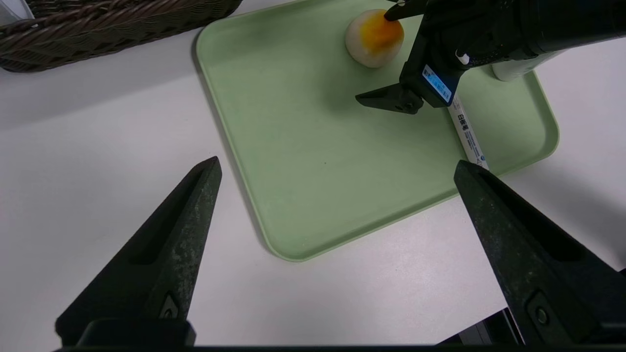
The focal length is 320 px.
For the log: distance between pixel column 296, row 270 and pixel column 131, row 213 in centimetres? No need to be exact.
17 centimeters
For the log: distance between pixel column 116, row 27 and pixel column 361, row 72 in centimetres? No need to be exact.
24 centimeters
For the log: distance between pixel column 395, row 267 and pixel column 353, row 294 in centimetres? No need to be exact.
5 centimeters
